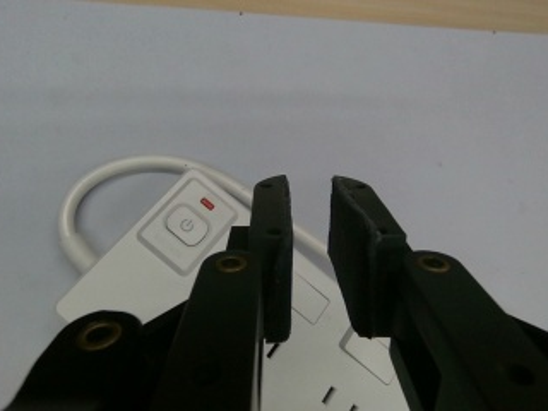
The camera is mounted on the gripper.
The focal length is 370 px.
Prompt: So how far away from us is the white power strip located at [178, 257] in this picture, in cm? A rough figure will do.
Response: 16

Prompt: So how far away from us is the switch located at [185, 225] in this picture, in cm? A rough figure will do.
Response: 17

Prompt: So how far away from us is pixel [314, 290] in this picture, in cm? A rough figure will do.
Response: 17

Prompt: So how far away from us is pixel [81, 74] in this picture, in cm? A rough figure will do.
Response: 21

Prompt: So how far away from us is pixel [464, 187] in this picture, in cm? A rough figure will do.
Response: 24

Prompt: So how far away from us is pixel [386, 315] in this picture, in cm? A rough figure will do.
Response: 8

